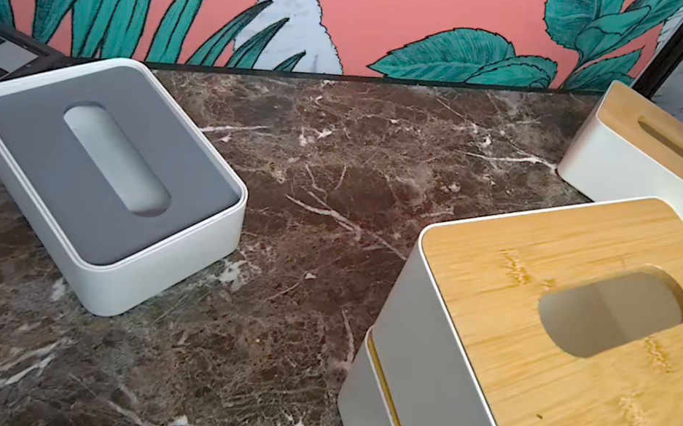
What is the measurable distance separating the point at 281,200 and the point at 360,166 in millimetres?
99

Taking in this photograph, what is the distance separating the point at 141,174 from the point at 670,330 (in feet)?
1.224

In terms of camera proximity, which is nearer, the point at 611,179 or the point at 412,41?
the point at 611,179

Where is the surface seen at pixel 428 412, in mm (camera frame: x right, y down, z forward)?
(45, 94, 245)

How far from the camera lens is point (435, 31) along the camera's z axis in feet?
2.120

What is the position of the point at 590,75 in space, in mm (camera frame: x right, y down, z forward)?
(431, -223, 780)

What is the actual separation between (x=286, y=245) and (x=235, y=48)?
0.861 ft

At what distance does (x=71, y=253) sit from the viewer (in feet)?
1.134

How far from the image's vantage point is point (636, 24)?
0.718 m

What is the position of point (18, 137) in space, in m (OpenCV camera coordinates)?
(-0.225, -0.051, 0.394)

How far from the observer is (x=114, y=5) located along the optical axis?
53.2 centimetres

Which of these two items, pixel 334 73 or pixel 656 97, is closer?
pixel 334 73

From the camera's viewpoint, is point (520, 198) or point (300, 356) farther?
point (520, 198)

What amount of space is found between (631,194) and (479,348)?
1.502 ft

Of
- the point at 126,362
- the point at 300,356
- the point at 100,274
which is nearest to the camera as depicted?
the point at 100,274

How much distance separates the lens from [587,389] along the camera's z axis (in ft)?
0.686

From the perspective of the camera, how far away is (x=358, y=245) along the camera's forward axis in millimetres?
472

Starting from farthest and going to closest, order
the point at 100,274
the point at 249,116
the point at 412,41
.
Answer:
the point at 412,41, the point at 249,116, the point at 100,274

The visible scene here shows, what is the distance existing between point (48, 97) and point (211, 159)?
0.127 m

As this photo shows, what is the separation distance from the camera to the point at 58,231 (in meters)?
0.351

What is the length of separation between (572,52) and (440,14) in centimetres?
26.2

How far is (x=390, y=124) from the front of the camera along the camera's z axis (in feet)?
1.936

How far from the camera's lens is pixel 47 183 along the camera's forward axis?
0.376 metres
